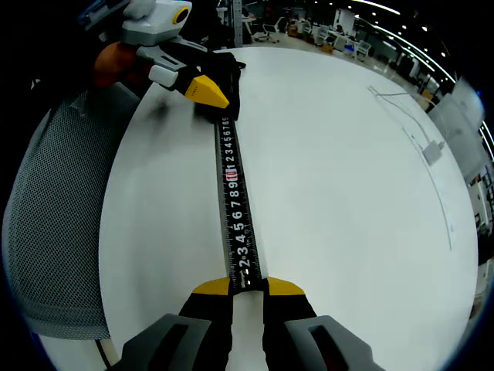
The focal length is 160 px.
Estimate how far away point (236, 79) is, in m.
0.173
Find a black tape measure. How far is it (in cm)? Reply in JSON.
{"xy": [239, 239], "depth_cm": 11.8}
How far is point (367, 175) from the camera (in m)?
0.159
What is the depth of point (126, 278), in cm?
11.6
